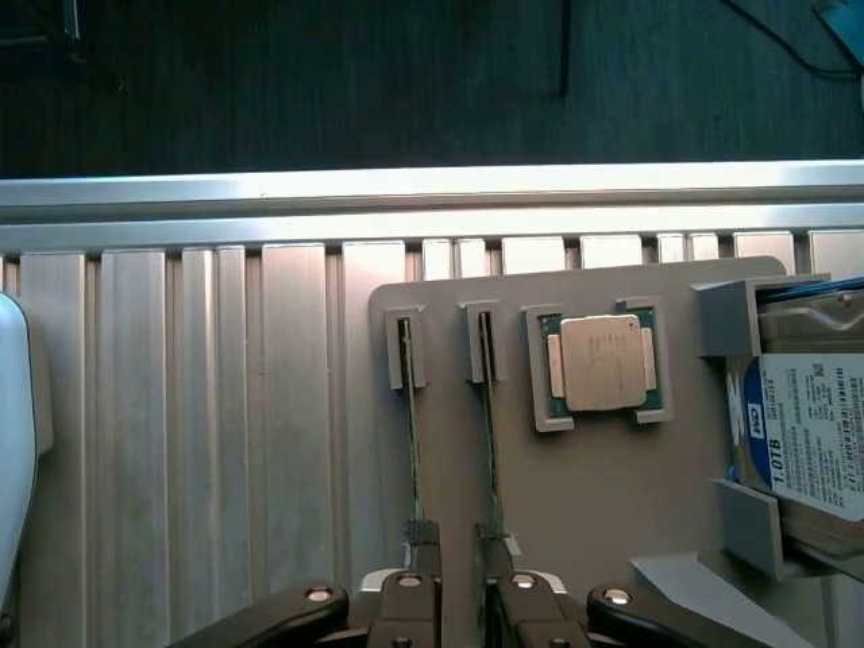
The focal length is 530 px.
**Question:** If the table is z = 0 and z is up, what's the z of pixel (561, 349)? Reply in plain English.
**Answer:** Relative to the table, the height of pixel (561, 349) is 22 mm.

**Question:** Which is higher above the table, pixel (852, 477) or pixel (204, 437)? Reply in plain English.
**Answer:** Of pixel (852, 477) and pixel (204, 437), pixel (852, 477) is higher.

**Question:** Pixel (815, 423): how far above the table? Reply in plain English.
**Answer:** Pixel (815, 423) is 70 mm above the table.

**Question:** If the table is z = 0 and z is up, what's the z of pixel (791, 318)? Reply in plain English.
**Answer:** Relative to the table, the height of pixel (791, 318) is 63 mm.

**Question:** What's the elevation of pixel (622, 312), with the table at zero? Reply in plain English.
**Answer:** Measured up from the table, pixel (622, 312) is at 16 mm.

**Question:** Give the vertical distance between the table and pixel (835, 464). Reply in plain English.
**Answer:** Pixel (835, 464) is 77 mm above the table.

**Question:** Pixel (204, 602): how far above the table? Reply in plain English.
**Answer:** Measured up from the table, pixel (204, 602) is at 0 mm.

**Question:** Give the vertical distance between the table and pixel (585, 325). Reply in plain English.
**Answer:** Pixel (585, 325) is 23 mm above the table.

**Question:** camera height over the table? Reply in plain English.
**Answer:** The camera is 265 mm above the table.

